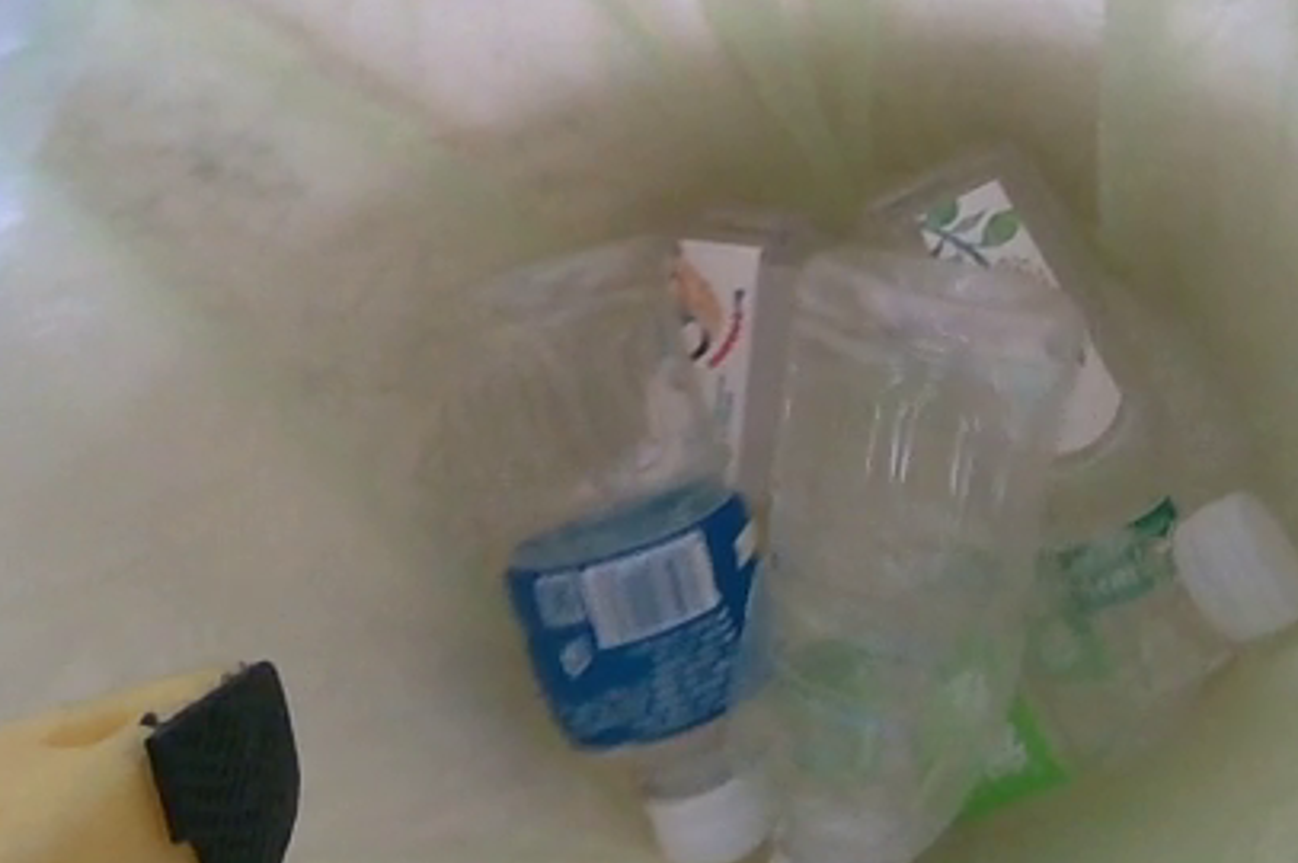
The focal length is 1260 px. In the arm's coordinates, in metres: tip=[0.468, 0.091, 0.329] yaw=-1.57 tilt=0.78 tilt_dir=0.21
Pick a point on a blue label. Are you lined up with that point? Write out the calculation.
Blue label: pixel (628, 592)
Where the gripper would land if it went straight down: (1003, 677)
Error right in the image ~ -0.085 m
Error up in the image ~ 0.020 m
Image right, in the arm's axes = (cos(yaw), sin(yaw)) = (cos(-1.57), sin(-1.57)) = (0.001, -1.000)
Image up, in the arm's axes = (-sin(yaw), cos(yaw)) = (1.000, 0.001)
Move = error right * image right + error up * image up = -0.085 * (0.001, -1.000) + 0.020 * (1.000, 0.001) = (0.020, 0.085) m
Goal = tip + move = (0.468, 0.091) + (0.020, 0.085) = (0.488, 0.176) m
Distance to move = sqrt(0.020**2 + 0.085**2) = 0.087 m
Lined up (within 0.02 m)? 0.087 >= 0.02, so no
